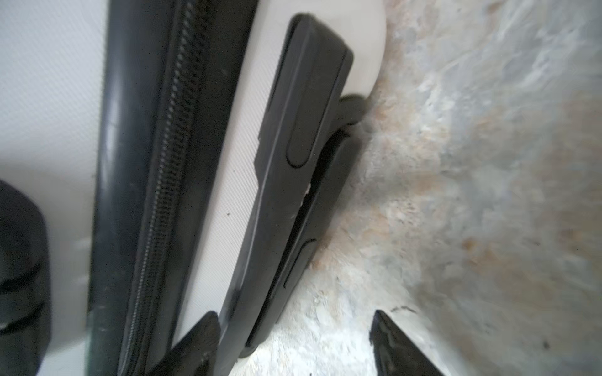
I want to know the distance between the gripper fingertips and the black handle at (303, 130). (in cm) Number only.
7.7

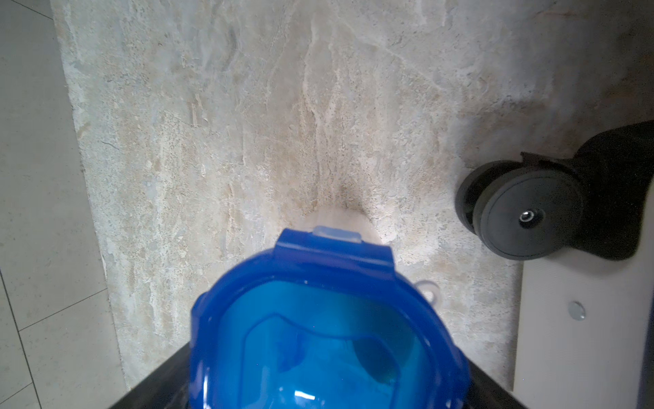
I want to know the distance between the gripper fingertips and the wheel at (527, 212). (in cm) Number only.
15.7

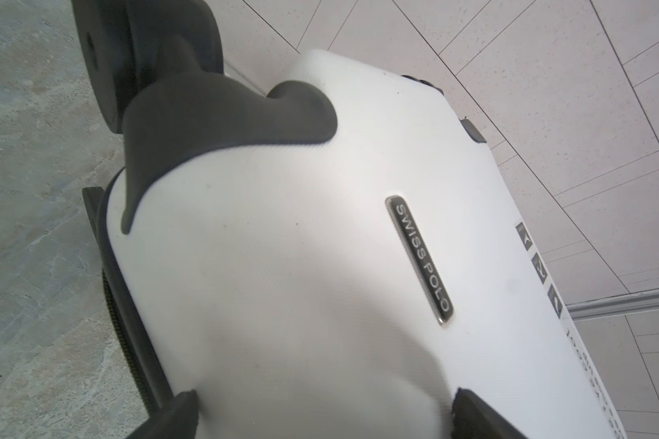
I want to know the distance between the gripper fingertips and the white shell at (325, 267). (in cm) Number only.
4.5

